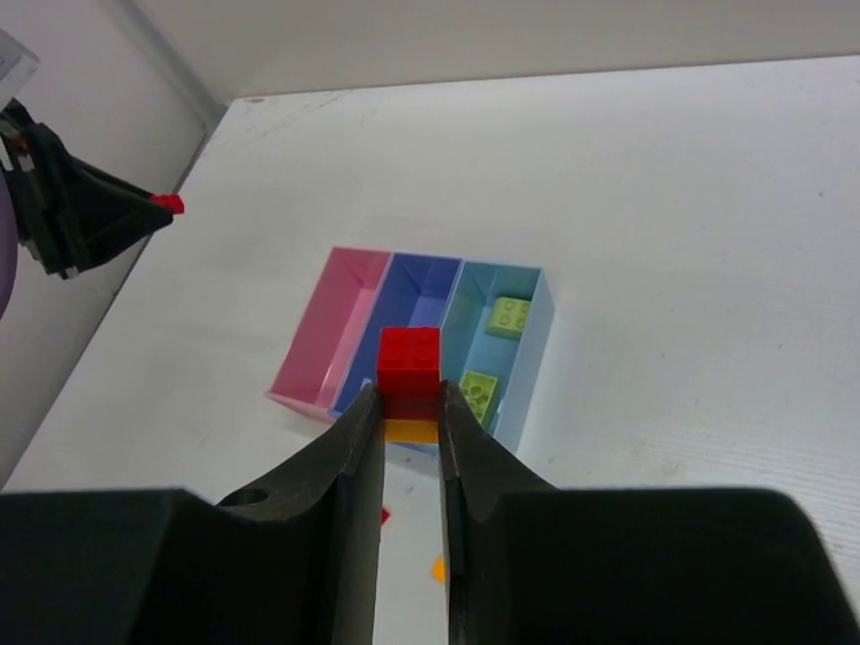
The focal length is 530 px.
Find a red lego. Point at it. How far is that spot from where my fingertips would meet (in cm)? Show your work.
Where the fingertips would meet: pixel (413, 395), depth: about 14.9 cm
Red lego: pixel (407, 366), depth: about 13.5 cm
Ahead = object depth - fingertip depth = 13.5 - 14.9 = -1.4 cm
Right of the fingertips: about -0.1 cm
Down from the fingertips: about -0.9 cm
Straight-line distance = sqrt(ahead^2 + right^2 + down^2) = sqrt((-1.4)^2 + (-0.1)^2 + (-0.9)^2) = 1.7 cm
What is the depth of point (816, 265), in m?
0.437
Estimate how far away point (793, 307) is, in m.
0.428
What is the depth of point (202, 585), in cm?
3.8
